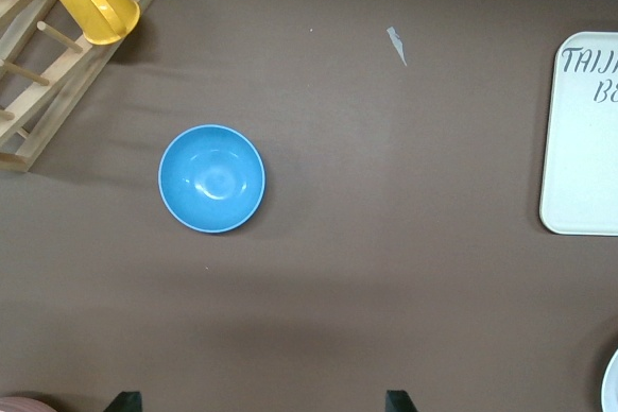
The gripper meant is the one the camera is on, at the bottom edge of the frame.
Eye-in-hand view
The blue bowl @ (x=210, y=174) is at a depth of 21.7 inches.
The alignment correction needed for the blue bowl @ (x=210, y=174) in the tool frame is 3.9 inches to the left and 4.7 inches up.
